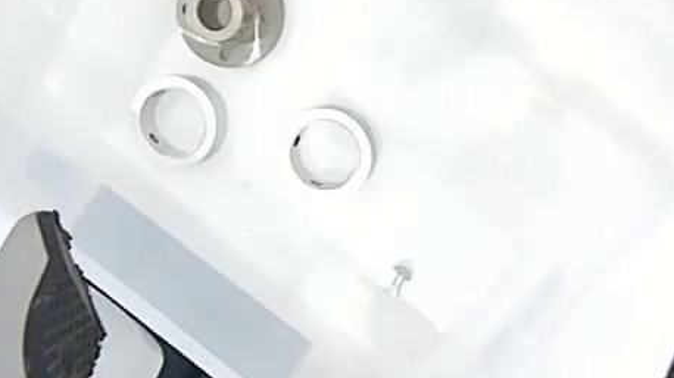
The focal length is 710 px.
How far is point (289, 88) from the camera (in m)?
0.376
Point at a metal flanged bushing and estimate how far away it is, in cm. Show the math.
Position in the image: (225, 0)
Edges: (177, 12), (283, 12)
Size in the image = 283 - 177 = 106 px
Physical size ≈ 5.1 cm
Distance = focal length × physical size / size in the image = 710 × 5.1 / 106 = 34.2 cm
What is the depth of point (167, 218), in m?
0.398
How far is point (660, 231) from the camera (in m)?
0.364
